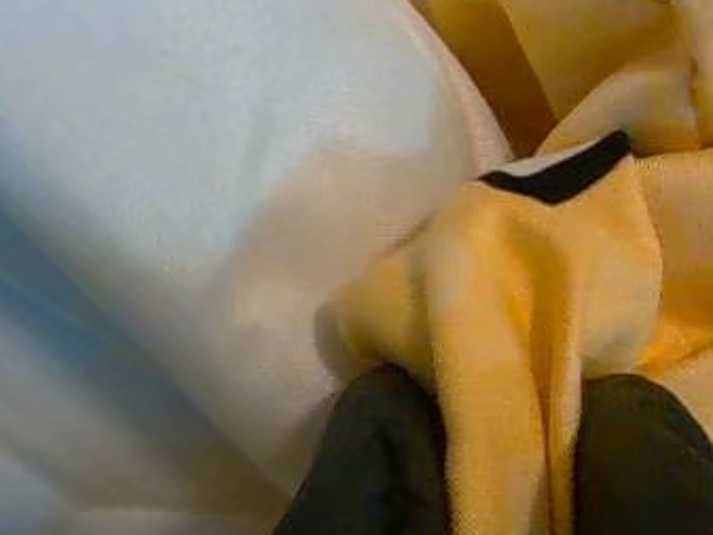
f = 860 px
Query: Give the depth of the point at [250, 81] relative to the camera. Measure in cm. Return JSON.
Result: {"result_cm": 9.6}
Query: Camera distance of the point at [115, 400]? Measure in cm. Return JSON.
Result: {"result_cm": 11.6}
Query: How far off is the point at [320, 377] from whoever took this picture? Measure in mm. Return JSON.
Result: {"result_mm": 96}
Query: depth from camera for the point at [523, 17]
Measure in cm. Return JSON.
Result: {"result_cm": 11.0}
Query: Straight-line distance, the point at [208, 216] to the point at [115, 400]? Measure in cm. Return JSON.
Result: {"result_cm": 3.8}
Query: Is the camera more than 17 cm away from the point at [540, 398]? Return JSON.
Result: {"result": false}
